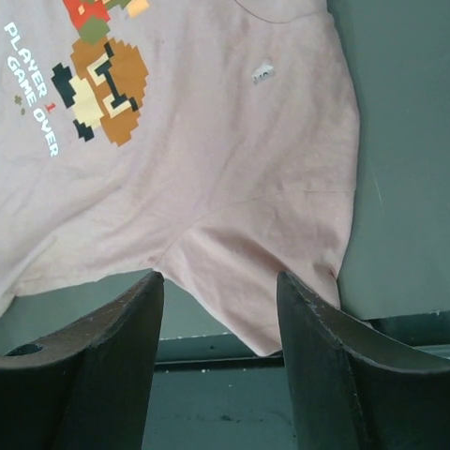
Q: Which way must the cloth seen at x=112, y=136 move to reach the sleeve seen at x=227, y=260, left or right?
A: right
Q: Is a 60 centimetres forward movement of the gripper going to overshoot the cloth seen at x=112, y=136 with the fingertips?
A: Yes
